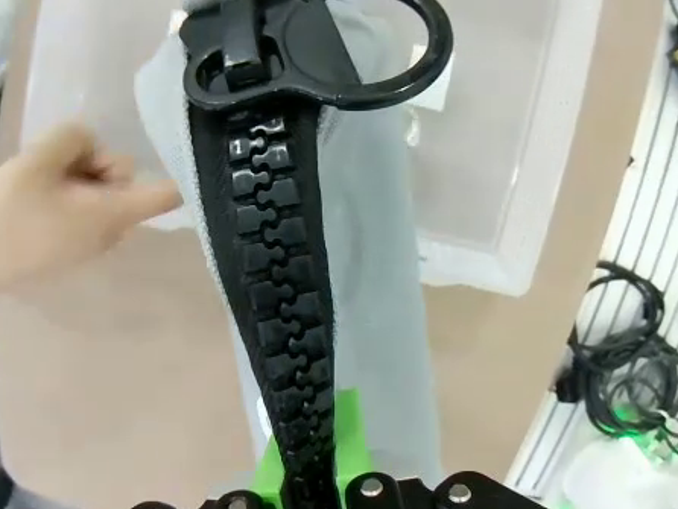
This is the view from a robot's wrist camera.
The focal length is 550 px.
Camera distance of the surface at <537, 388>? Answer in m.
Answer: 0.531 m, roughly.
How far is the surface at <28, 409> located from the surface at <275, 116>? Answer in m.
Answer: The distance is about 0.552 m.
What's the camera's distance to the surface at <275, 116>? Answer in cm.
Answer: The surface at <275, 116> sits about 11.0 cm away.
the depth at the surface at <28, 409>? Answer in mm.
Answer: About 513 mm from the camera.
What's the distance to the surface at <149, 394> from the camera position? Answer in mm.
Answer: Roughly 513 mm.
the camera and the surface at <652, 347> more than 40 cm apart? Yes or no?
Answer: yes
